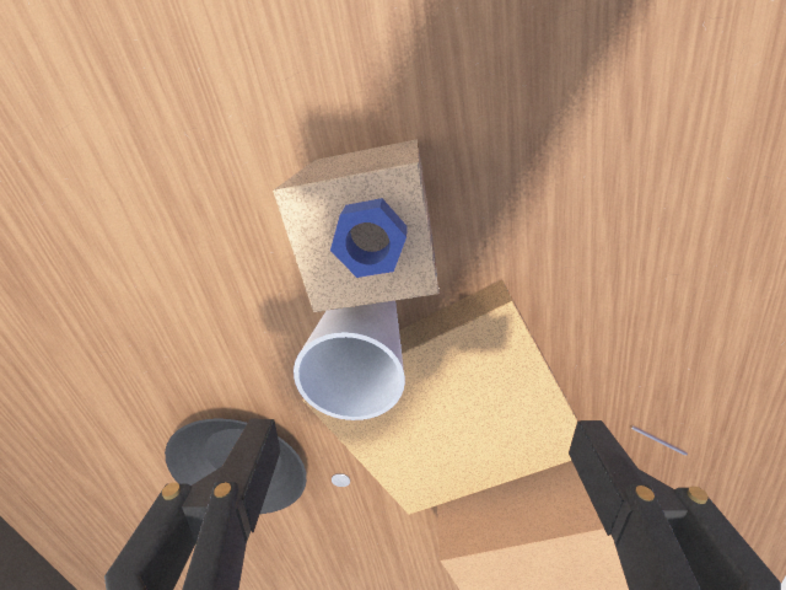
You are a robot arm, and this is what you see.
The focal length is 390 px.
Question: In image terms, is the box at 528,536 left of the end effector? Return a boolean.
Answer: False

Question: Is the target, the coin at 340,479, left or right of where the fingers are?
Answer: left

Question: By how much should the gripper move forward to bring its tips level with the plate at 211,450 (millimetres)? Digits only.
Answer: 185

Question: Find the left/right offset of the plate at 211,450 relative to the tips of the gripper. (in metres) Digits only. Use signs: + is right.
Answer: -0.206

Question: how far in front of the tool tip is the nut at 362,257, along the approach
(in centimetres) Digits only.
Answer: 7.6

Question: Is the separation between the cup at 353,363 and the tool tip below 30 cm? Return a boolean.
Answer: True

